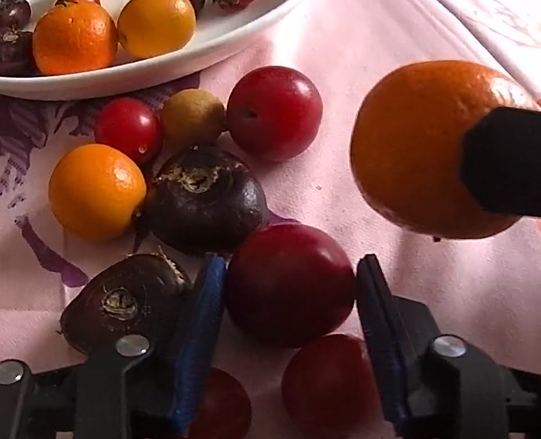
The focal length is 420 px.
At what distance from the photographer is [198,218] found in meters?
0.14

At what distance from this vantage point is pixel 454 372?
0.232 ft

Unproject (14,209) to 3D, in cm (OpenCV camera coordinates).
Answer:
(-11.3, -0.1, 16.3)

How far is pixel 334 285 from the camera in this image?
0.386 feet

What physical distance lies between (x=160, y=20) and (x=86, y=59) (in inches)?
1.59

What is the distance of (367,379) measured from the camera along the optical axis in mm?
107

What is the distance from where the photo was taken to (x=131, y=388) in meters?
0.07

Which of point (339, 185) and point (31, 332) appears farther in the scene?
point (339, 185)

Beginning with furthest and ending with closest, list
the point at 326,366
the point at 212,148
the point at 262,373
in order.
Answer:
the point at 212,148
the point at 262,373
the point at 326,366

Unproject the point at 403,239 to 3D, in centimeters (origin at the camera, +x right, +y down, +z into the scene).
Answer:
(5.1, 0.8, 15.9)

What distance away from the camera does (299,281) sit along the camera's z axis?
115mm

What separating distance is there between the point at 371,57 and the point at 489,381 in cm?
19.8

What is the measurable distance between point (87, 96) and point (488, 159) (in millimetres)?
173

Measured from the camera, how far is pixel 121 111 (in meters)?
0.16

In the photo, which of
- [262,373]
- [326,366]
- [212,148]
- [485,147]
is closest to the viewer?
[485,147]

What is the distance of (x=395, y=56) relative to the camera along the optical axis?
222 millimetres

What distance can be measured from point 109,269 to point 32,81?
0.09 meters

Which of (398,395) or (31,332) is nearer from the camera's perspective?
(398,395)

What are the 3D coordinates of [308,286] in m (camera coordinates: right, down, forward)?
(0.010, 0.019, 0.115)

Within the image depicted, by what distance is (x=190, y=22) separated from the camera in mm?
192

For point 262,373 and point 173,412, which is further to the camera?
point 262,373

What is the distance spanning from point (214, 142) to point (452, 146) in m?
0.12

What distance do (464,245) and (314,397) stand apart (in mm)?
89
